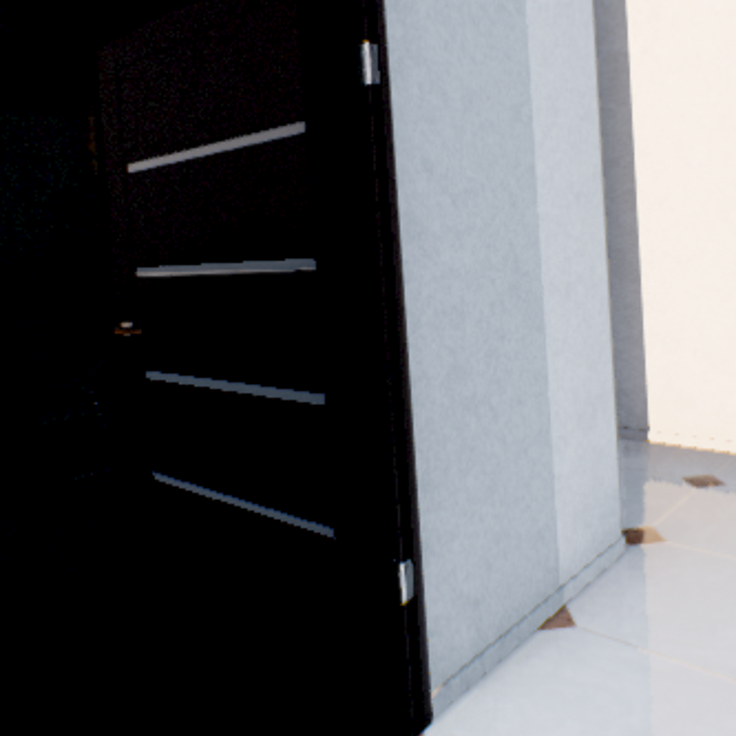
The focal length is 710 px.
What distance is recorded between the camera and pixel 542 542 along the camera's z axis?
7.93ft

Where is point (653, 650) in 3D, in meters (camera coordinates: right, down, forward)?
(0.87, 0.83, 2.20)

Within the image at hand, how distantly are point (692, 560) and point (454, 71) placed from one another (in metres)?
2.02

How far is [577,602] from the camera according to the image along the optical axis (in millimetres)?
2519

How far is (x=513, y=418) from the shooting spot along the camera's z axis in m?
2.25

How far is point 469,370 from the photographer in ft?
6.80

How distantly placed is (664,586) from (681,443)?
5.62 feet

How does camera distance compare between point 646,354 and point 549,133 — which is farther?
point 646,354

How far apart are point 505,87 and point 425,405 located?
40.7 inches

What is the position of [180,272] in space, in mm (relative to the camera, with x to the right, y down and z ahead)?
(-632, -340, 2452)

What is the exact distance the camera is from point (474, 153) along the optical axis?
2.02 metres

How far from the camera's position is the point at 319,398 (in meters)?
2.04

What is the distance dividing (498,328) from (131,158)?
146 cm

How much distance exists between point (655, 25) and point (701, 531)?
2.71 metres

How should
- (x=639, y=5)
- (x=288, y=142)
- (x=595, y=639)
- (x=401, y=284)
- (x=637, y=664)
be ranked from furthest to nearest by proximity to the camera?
(x=639, y=5) > (x=595, y=639) > (x=637, y=664) > (x=288, y=142) > (x=401, y=284)

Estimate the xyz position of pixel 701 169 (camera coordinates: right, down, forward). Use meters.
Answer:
(1.85, -1.10, 3.65)

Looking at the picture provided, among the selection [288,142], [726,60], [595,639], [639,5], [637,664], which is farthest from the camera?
[639,5]

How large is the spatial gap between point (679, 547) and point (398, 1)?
230 centimetres

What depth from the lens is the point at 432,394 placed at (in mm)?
1959

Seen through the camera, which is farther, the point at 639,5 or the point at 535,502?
the point at 639,5

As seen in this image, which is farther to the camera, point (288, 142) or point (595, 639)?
point (595, 639)

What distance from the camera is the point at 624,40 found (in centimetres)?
380

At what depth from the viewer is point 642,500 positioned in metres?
3.32
